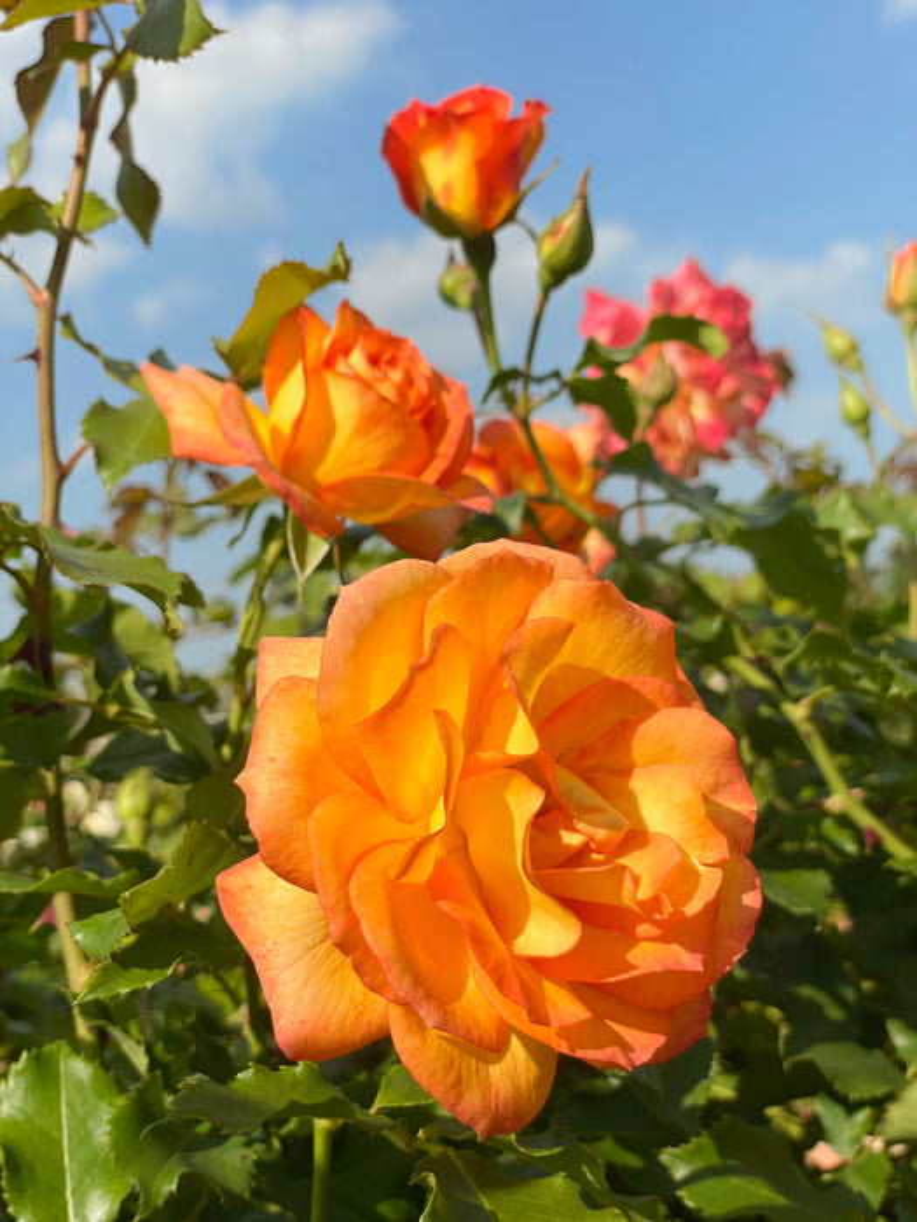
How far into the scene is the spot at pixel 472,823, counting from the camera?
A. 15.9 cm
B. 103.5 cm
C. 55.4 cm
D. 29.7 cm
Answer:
D
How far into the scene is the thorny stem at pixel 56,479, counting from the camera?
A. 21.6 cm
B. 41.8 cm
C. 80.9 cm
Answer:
B
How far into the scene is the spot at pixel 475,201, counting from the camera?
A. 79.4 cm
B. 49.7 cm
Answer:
B
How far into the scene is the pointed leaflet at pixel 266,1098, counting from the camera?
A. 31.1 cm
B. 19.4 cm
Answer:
A
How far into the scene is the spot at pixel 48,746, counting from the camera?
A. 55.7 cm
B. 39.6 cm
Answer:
B
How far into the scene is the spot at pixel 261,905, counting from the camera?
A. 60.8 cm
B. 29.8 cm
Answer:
B
